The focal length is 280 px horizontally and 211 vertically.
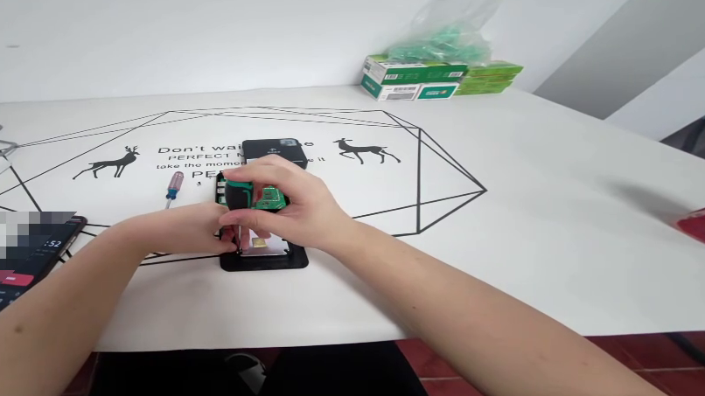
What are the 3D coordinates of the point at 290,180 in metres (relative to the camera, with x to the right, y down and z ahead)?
(-0.042, -0.017, 0.207)

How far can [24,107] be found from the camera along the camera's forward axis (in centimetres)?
44.3

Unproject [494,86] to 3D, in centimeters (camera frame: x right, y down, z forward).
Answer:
(32.9, -37.7, 91.4)

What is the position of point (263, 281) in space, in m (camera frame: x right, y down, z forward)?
(-0.094, 0.126, 0.308)

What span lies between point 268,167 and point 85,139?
54.5 cm

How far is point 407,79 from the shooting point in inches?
30.16

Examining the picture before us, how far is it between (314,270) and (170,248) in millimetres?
171

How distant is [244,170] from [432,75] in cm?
73.7

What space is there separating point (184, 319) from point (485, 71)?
3.121 feet

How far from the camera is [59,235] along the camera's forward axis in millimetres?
246

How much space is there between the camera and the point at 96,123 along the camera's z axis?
465mm

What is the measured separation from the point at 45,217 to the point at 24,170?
0.674ft

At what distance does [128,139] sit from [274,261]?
459mm

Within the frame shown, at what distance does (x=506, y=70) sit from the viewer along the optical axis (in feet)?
2.894

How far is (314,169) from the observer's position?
0.503 metres

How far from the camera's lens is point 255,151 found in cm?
47.7

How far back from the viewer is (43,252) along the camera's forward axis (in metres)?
0.226

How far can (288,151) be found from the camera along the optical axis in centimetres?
49.5
